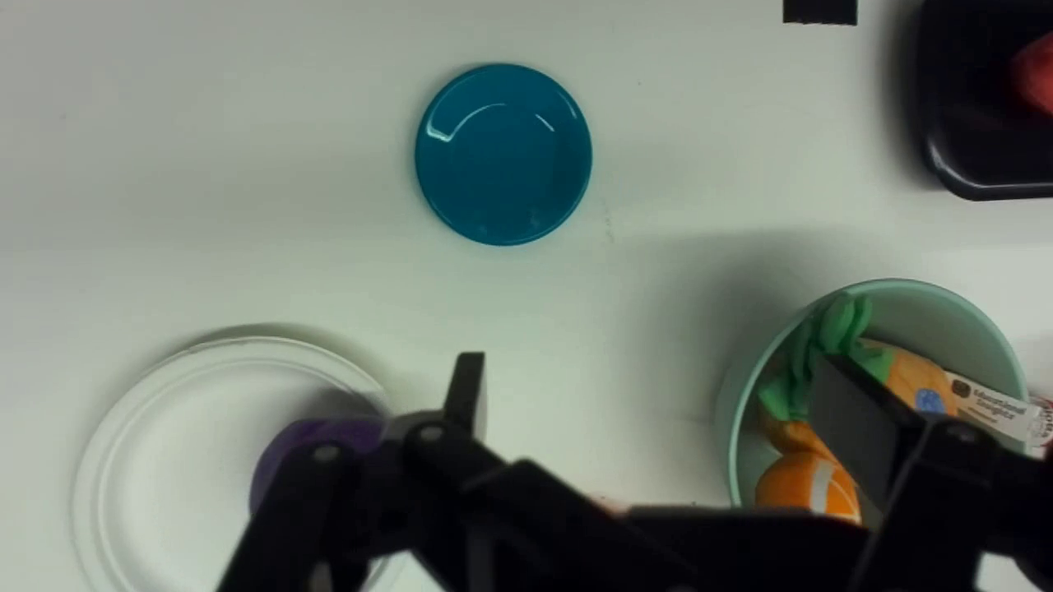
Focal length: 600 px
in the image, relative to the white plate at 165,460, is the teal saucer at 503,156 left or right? Right.
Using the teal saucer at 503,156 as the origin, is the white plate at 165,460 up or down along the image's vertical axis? Down.
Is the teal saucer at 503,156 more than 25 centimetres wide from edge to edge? No.
